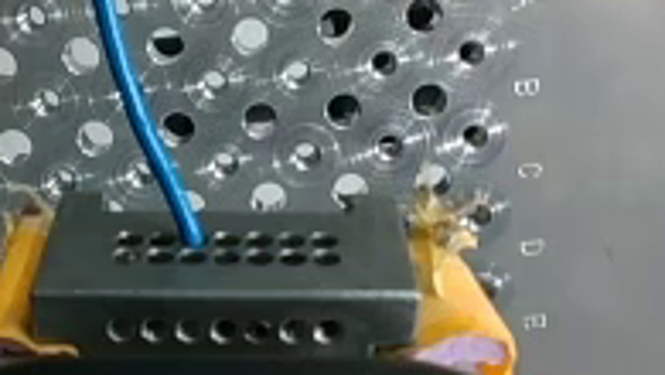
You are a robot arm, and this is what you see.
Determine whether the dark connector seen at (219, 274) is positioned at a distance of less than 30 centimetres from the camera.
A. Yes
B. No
A
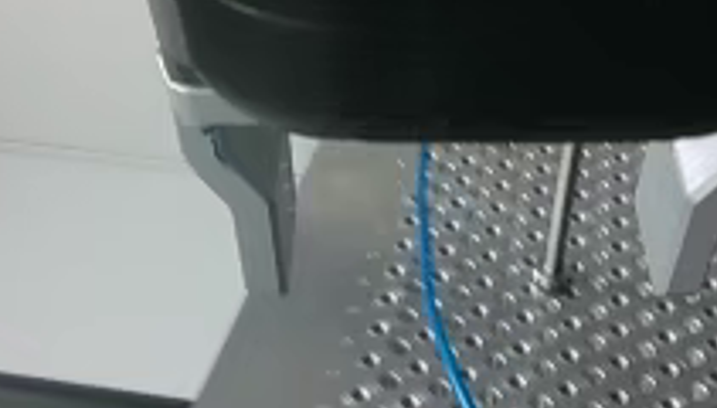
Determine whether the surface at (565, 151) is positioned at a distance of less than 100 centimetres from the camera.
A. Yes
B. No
A
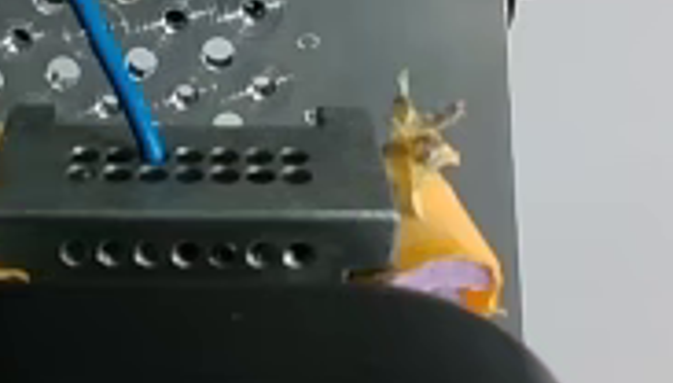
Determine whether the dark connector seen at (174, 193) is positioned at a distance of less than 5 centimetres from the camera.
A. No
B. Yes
A
